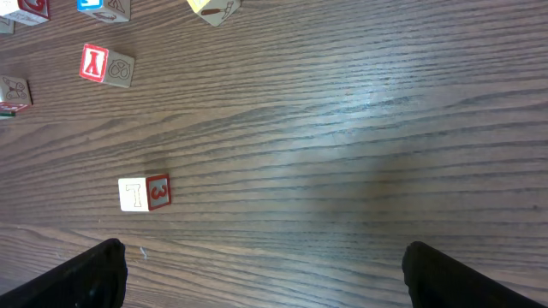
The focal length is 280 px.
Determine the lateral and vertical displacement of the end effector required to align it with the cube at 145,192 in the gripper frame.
left 10.7 centimeters; down 5.6 centimeters
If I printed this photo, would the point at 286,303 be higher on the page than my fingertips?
no
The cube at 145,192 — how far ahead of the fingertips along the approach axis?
12.7 centimeters
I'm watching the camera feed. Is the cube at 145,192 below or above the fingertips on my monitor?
above
